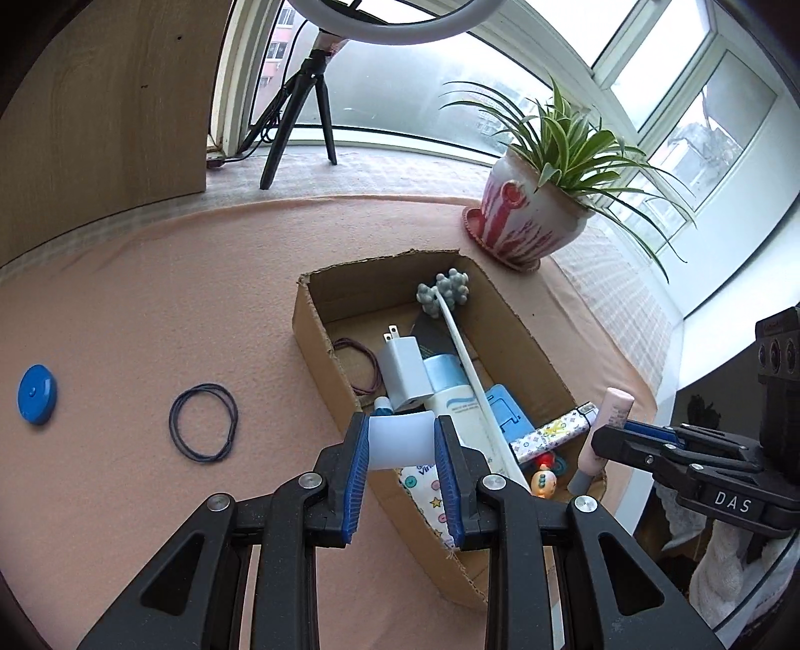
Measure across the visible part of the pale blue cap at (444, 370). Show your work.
True size ≈ 2.7 cm
Edge pixels: (439, 355), (450, 387)
Size in pixels = sqrt((450 - 439)^2 + (387 - 355)^2) = 34 px
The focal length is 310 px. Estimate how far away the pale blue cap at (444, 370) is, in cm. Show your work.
Distance from the camera = focal length * true size / size in pixels = 310 * 2.7 / 34 = 24.6 cm
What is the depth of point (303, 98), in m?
0.28
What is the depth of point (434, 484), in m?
0.17
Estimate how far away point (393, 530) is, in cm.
18.6
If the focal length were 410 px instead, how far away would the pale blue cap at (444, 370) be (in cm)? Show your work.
Distance from the camera = focal length * true size / size in pixels = 410 * 2.7 / 34 = 32.6 cm
